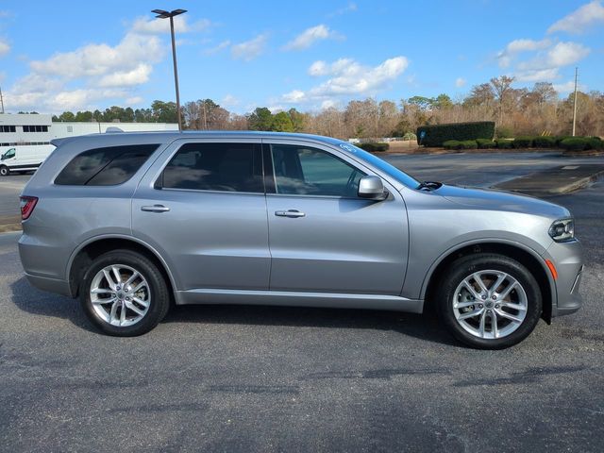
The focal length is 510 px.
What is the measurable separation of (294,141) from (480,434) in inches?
108

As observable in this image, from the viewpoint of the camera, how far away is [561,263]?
4.09m

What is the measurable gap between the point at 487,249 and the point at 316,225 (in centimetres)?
143

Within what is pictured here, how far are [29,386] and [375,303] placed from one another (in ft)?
8.93

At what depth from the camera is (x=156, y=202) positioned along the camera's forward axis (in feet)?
14.7

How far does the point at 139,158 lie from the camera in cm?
468

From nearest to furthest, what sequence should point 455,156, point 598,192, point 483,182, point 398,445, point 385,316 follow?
1. point 398,445
2. point 385,316
3. point 598,192
4. point 483,182
5. point 455,156

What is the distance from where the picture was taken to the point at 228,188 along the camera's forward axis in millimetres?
4500

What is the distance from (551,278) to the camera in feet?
13.5

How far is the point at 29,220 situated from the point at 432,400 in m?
3.78

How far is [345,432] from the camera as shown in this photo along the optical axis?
10.1 ft

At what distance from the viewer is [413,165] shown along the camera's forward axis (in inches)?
1228

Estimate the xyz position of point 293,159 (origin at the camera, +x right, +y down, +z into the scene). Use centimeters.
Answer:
(-8, -60, 454)

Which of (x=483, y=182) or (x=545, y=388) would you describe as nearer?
(x=545, y=388)

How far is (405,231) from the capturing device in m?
4.18

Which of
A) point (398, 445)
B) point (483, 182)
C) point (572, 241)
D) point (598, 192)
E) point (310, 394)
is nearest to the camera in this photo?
point (398, 445)

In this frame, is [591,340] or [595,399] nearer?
[595,399]

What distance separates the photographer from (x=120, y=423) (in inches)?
127

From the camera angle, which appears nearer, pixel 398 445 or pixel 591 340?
pixel 398 445

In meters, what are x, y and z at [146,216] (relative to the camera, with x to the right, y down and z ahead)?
(-1.35, -0.09, 4.46)

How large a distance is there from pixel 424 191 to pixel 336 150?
32.7 inches

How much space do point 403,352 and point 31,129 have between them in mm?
87793

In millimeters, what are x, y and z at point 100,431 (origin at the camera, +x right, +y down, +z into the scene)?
(-1233, 1256, 3143)
